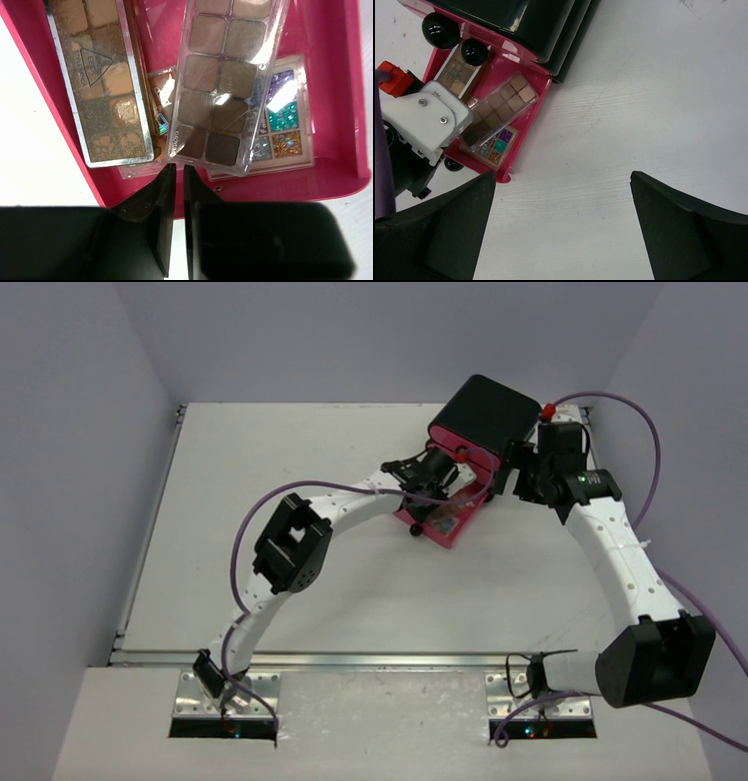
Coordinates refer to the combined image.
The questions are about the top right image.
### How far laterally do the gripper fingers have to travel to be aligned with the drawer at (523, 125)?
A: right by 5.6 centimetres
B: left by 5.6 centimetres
B

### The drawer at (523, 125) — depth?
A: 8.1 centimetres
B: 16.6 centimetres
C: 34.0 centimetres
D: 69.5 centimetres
C

